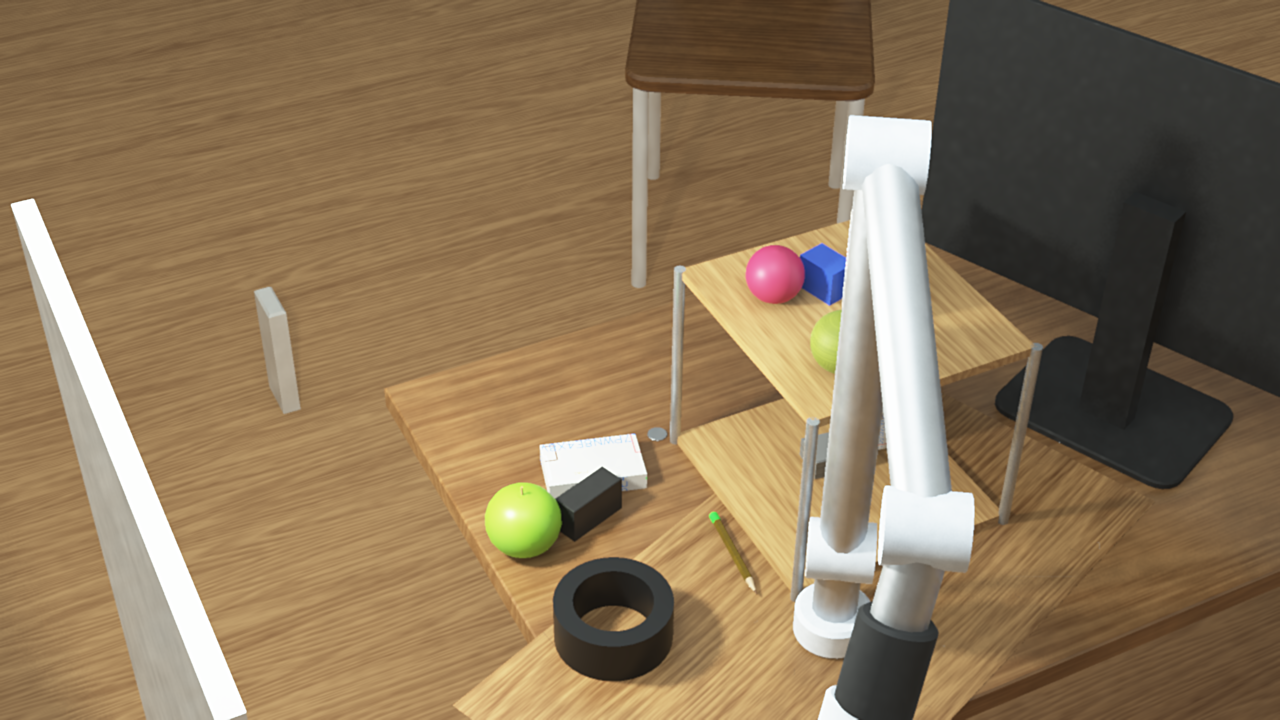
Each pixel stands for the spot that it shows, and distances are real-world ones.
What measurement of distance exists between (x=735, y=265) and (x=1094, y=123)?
0.387 metres

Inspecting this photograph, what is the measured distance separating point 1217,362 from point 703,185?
1918 mm

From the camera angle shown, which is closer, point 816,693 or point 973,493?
point 816,693

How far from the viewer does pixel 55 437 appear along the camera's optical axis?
2979mm

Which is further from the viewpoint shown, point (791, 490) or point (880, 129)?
point (791, 490)

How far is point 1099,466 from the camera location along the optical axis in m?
1.840

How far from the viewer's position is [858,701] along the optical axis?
4.055ft

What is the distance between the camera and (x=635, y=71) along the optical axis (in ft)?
10.015

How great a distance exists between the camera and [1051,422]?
1879 mm

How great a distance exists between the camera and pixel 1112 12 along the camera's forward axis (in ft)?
13.833

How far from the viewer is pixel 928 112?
3843mm

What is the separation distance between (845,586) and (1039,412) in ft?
1.382

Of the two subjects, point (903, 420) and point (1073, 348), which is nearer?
point (903, 420)

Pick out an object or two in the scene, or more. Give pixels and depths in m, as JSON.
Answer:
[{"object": "pencil", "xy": [732, 550], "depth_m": 1.725}, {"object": "ball", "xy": [775, 274], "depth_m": 1.640}]

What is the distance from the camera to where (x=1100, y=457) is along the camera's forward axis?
6.032ft

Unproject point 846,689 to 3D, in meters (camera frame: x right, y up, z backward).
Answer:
(0.148, -0.236, -1.244)

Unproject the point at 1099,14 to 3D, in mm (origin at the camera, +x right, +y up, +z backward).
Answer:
(1113, 837, -4208)

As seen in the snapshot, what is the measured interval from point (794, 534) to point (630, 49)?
5.142 feet
